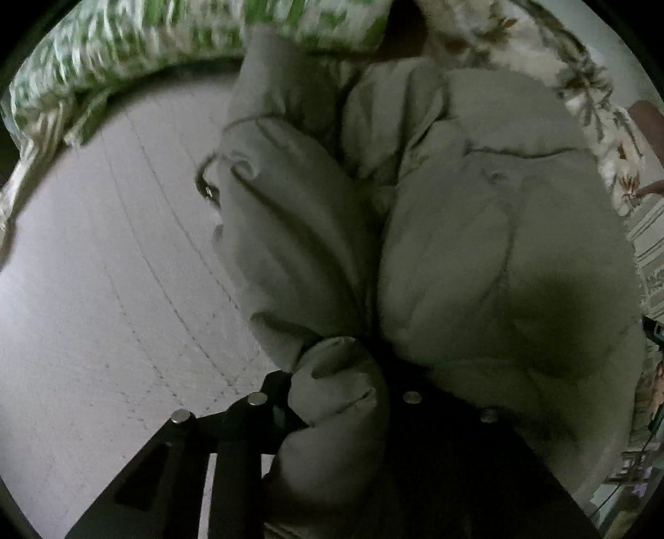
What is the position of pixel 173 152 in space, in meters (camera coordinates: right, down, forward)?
(-0.106, -0.091, 0.133)

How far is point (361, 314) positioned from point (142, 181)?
0.16m

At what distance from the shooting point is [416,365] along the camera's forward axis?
8.7 cm

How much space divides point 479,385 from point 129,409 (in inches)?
6.03

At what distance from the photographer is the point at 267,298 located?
0.09 m

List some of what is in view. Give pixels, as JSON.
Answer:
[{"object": "green-patterned pillow", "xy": [124, 46]}]

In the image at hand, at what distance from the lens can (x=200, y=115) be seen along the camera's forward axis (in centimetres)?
14.5

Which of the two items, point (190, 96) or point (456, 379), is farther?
point (190, 96)

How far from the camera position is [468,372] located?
0.07 meters

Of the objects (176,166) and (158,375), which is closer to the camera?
(158,375)

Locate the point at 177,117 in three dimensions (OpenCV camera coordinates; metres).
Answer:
(-0.118, -0.131, 0.141)

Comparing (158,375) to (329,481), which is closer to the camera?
(329,481)

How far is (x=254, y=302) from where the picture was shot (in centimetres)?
8.8

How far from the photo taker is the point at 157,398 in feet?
0.31

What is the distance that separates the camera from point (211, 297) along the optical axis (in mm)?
115

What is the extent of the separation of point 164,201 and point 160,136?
0.217 feet

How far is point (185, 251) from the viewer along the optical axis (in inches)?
4.65

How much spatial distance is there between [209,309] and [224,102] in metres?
0.17
